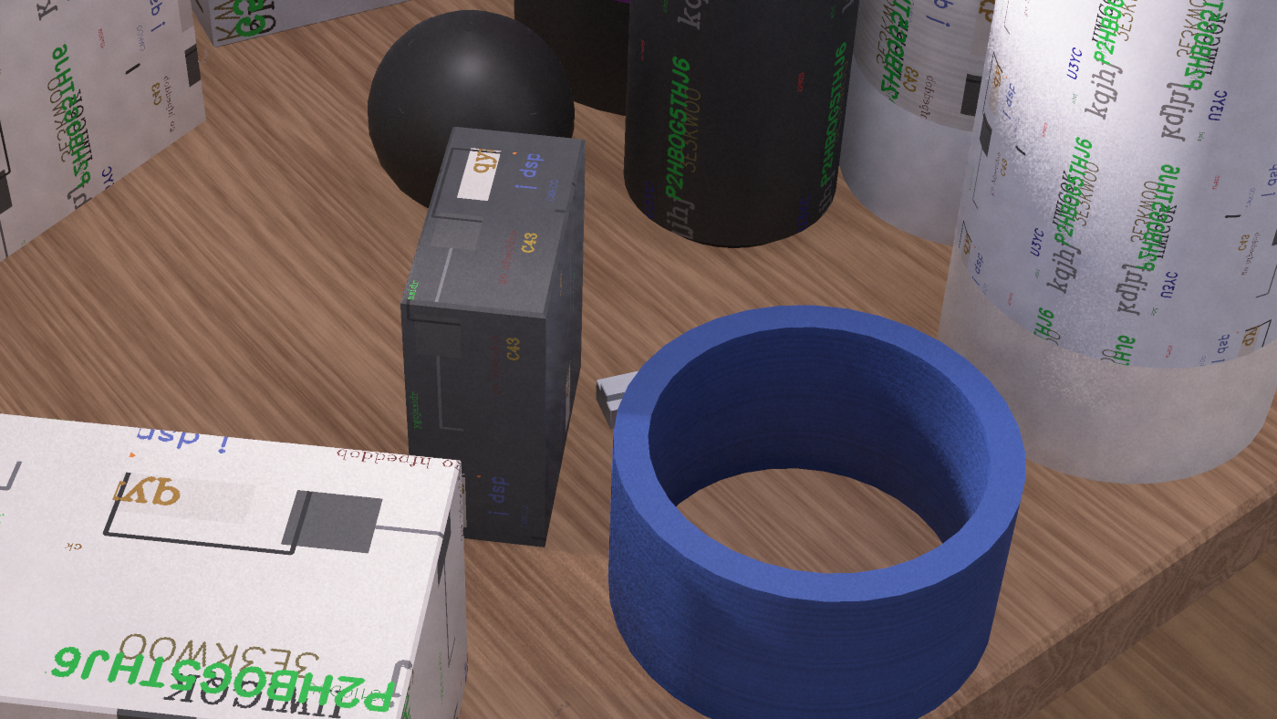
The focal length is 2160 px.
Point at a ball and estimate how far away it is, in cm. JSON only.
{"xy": [462, 91], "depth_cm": 56.6}
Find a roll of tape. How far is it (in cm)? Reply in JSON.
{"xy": [827, 421], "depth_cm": 52.7}
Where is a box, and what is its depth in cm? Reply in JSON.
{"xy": [498, 325], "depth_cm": 46.9}
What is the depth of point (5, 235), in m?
0.58
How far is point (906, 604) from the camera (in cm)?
45.1
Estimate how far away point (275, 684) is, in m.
0.40
